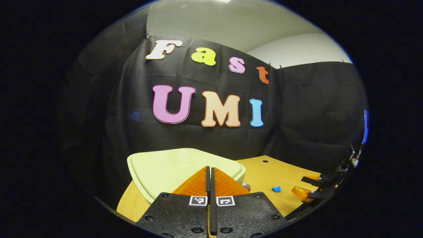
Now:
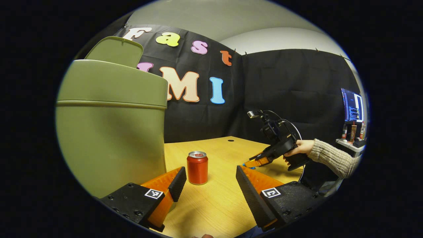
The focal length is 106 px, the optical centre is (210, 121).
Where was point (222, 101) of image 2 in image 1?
[261, 123]
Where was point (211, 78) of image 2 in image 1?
[250, 101]
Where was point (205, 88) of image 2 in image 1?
[245, 112]
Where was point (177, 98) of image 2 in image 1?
[221, 123]
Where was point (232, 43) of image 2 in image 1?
[263, 55]
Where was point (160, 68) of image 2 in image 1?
[203, 93]
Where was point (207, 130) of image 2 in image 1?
[246, 151]
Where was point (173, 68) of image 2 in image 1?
[215, 92]
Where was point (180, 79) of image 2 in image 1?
[223, 104]
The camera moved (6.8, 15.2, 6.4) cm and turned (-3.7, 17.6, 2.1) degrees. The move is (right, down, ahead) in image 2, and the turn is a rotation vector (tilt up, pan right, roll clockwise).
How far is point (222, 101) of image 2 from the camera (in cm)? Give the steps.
Match in image 1: (261, 123)
Lens distortion: too large to triangulate
Estimated depth ≈ 95.1 cm
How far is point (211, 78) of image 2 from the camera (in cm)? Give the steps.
Match in image 1: (250, 101)
Lens distortion: too large to triangulate
Estimated depth ≈ 87.7 cm
